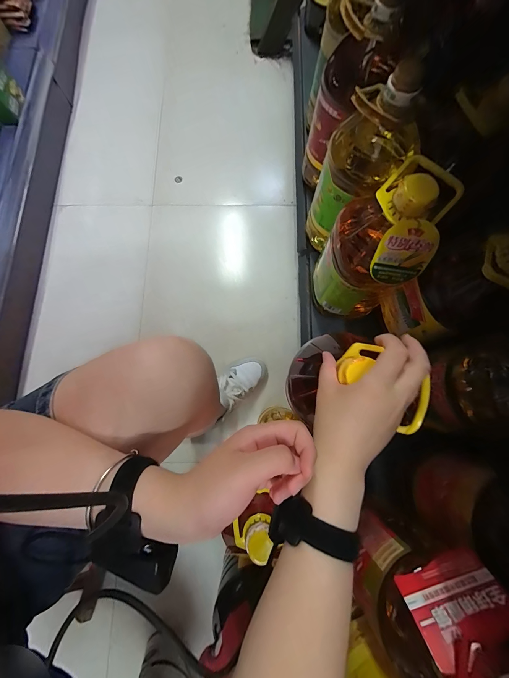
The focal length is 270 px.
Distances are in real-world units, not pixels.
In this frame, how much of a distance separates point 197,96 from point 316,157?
751 mm

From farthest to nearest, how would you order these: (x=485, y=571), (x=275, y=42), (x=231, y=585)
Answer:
(x=275, y=42) → (x=231, y=585) → (x=485, y=571)

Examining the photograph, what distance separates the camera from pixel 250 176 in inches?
46.02

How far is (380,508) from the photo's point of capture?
522 millimetres

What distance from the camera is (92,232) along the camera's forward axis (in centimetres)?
89.5

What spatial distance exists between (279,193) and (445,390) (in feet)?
3.390

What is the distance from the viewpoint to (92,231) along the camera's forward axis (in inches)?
35.18

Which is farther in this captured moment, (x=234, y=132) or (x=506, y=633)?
(x=234, y=132)

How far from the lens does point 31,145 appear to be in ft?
2.608

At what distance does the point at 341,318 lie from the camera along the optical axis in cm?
65.3

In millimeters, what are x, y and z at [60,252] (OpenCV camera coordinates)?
(-635, -283, 885)

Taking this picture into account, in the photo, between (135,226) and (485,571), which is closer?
(485,571)

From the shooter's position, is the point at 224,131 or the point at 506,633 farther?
the point at 224,131

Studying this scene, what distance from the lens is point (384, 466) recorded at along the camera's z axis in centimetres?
57.1

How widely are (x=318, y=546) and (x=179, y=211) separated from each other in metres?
0.937

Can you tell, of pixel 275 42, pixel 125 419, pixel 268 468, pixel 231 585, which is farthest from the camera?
pixel 275 42

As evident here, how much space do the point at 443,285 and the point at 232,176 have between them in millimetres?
1037

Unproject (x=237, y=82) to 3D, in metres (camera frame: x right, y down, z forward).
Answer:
(-0.066, -0.981, 1.035)

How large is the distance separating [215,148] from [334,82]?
2.624 ft

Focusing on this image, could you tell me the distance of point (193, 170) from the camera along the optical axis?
45.43 inches

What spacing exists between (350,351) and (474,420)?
261 millimetres

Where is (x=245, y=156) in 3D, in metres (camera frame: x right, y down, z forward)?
(-0.036, -0.776, 1.149)

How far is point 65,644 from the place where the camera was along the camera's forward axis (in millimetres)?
640
